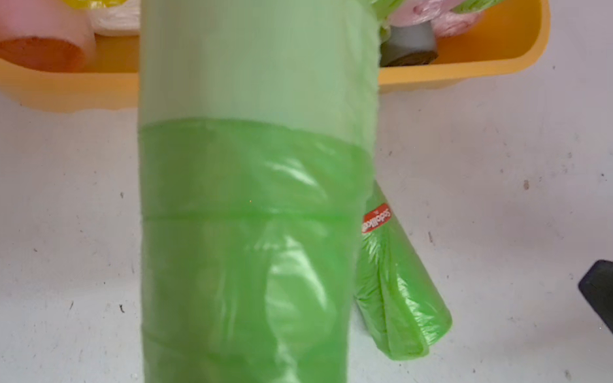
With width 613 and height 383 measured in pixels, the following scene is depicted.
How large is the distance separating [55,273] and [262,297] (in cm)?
18.6

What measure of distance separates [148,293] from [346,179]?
0.036 m

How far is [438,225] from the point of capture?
332 millimetres

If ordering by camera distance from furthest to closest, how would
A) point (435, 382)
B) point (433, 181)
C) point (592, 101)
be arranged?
1. point (592, 101)
2. point (433, 181)
3. point (435, 382)

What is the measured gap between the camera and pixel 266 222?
6.4 centimetres

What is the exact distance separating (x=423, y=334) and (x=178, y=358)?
0.209 m

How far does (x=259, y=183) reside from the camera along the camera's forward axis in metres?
0.064

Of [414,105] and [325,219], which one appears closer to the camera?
[325,219]

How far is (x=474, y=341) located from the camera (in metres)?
0.330

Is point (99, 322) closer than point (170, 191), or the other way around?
point (170, 191)

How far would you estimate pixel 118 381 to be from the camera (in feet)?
0.692

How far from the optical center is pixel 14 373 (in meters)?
0.188

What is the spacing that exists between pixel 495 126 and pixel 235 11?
0.352m

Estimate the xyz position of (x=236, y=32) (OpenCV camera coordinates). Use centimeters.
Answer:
(-1.1, -2.2, 6.3)

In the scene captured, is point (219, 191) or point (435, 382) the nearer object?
point (219, 191)

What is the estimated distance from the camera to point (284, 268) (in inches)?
2.54

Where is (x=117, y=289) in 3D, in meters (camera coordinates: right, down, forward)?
(-0.100, 0.048, 0.217)

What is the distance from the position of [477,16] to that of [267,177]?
0.313 metres

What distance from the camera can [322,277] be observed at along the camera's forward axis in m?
0.068

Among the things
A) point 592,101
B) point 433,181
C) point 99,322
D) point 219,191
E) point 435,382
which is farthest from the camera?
point 592,101

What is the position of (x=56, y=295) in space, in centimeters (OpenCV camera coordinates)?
(-12.5, 4.9, 20.2)

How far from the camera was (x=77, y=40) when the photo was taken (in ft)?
0.619

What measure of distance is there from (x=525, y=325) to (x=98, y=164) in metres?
0.319
